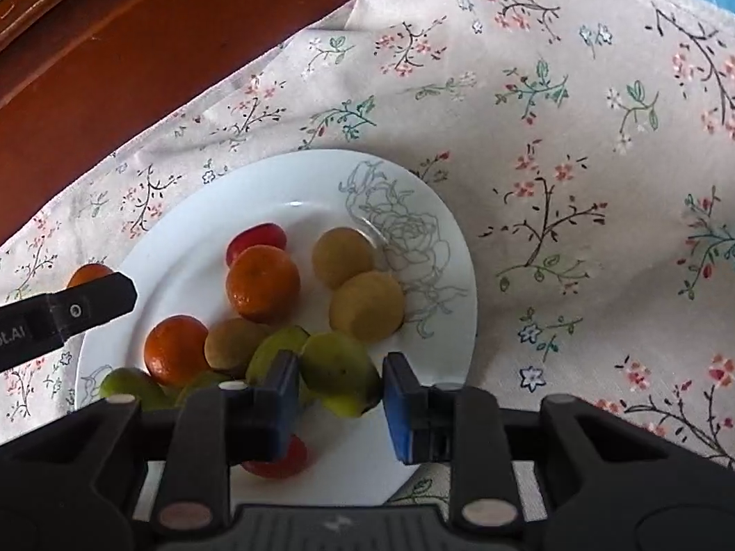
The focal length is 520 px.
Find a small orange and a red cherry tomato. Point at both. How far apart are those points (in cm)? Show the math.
Small orange: at (264, 280), depth ≈ 21.5 cm
Red cherry tomato: at (268, 234), depth ≈ 24.3 cm
Difference across the image ≈ 2.0 cm
Depth difference = 24.3 - 21.5 = 2.8 cm
Straight-line distance = √(difference across the image² + depth difference²) = √(2.0² + 2.8²) = 3.4 cm
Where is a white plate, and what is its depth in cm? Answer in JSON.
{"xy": [310, 193], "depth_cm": 26.5}
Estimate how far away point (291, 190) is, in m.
0.271
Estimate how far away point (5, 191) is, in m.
0.361
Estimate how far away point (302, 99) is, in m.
0.335
